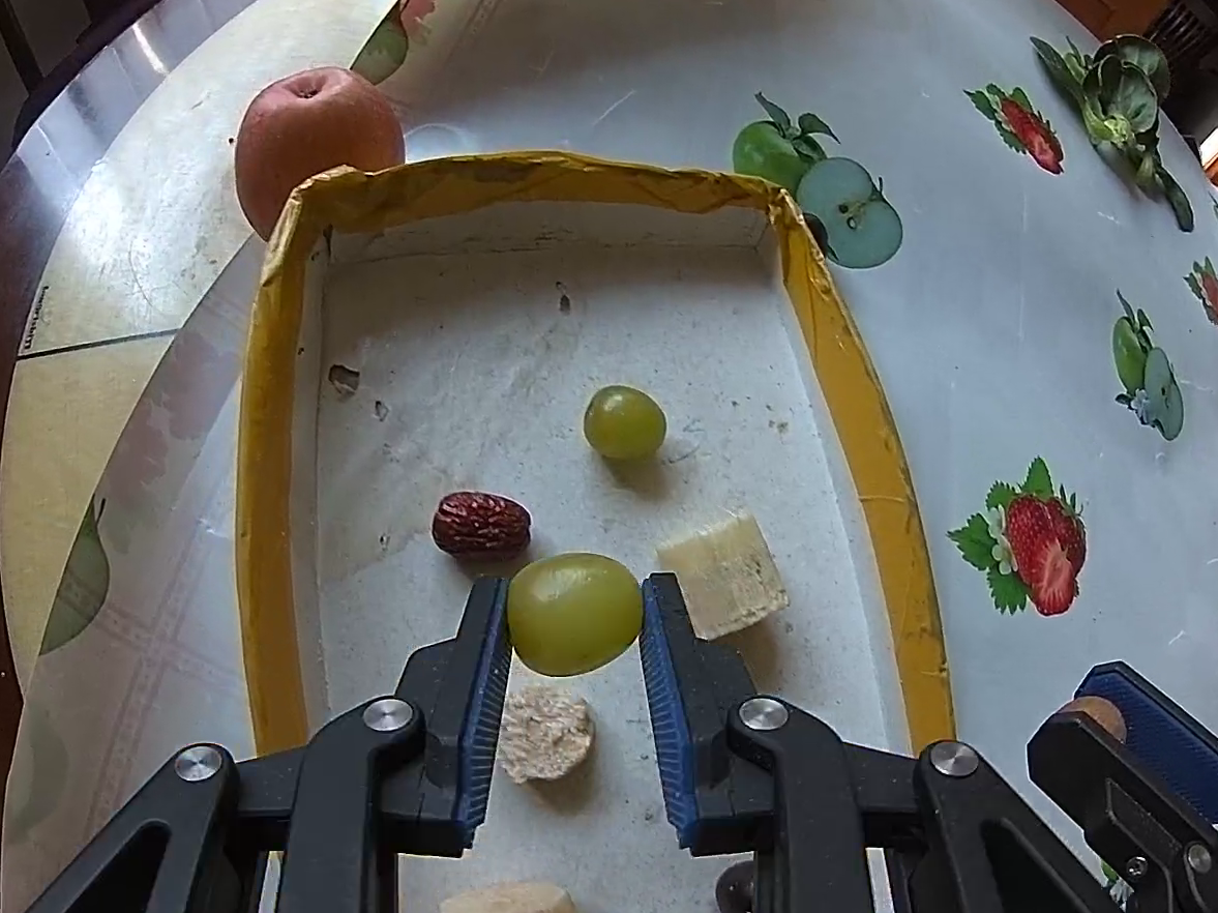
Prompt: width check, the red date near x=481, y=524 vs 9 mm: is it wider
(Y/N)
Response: Y.

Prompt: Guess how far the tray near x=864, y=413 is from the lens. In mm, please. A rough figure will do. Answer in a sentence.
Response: The camera is separated from the tray near x=864, y=413 by 200 mm.

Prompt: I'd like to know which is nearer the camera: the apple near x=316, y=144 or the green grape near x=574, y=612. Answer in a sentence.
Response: In the depth comparison of the apple near x=316, y=144 and the green grape near x=574, y=612, the closer one is the green grape.

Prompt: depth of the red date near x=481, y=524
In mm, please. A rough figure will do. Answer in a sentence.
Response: In camera coordinates, the red date near x=481, y=524 has a depth of 185 mm.

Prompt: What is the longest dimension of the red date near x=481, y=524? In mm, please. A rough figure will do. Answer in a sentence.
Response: The maximum extent of the red date near x=481, y=524 is roughly 30 mm.

